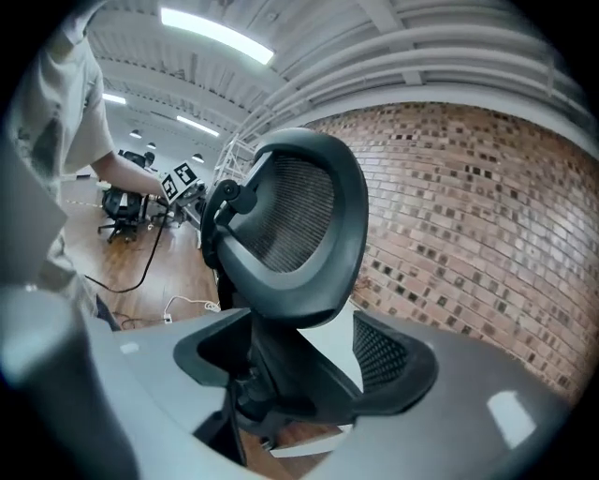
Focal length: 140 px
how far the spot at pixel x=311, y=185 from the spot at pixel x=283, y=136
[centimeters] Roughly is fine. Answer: My estimate is 8 centimeters.
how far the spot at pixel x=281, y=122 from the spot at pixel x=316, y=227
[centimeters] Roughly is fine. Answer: My estimate is 304 centimeters.
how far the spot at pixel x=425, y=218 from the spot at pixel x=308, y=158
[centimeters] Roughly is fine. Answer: My estimate is 79 centimeters.
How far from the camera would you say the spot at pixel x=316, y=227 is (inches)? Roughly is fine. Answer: It's roughly 6 inches from the lens.
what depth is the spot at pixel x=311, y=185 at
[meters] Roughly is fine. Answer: It's roughly 0.15 meters from the lens.
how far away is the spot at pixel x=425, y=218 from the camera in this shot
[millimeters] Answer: I'd say 598 millimeters.
